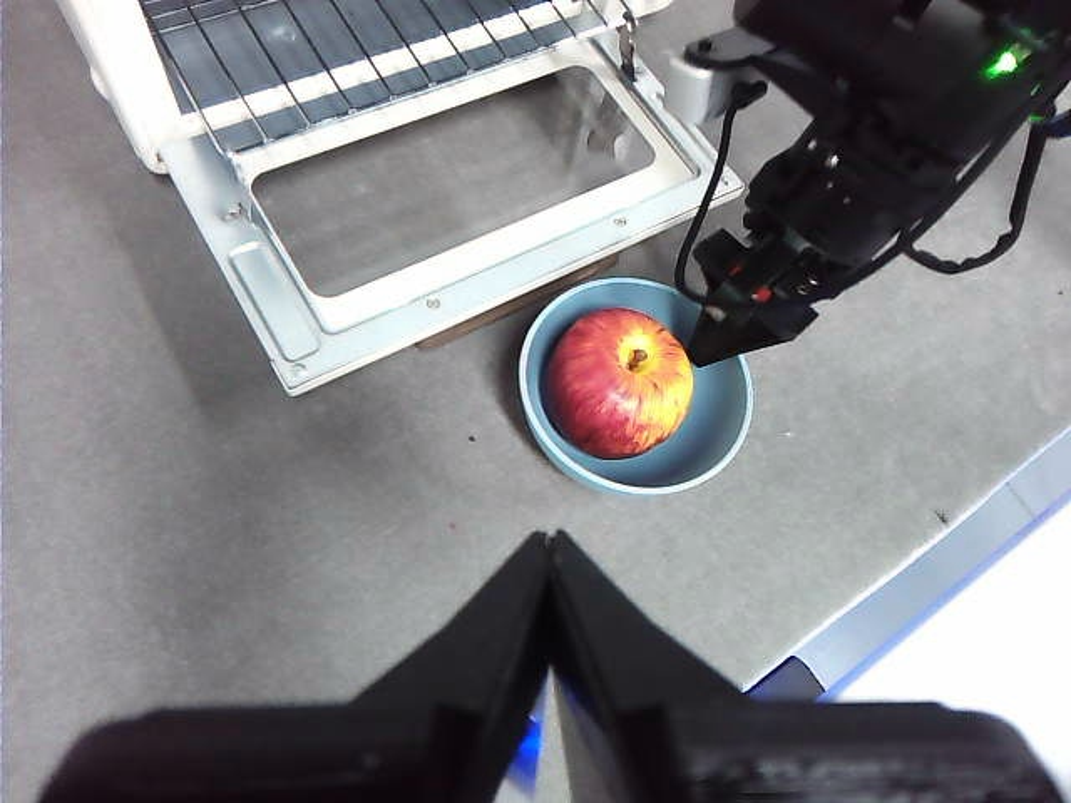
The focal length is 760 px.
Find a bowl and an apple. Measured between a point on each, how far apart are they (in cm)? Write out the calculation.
Bowl: pixel (708, 439), depth ≈ 39.2 cm
Apple: pixel (620, 372), depth ≈ 36.6 cm
Difference in the image plane ≈ 5.9 cm
Depth difference = 39.2 − 36.6 = 2.6 cm
Distance = √(difference in the image plane² + depth difference²) = √(5.9² + 2.6²) = 6.4 cm
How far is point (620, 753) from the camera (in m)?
0.071
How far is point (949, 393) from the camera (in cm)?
47.4
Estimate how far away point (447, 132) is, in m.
0.495
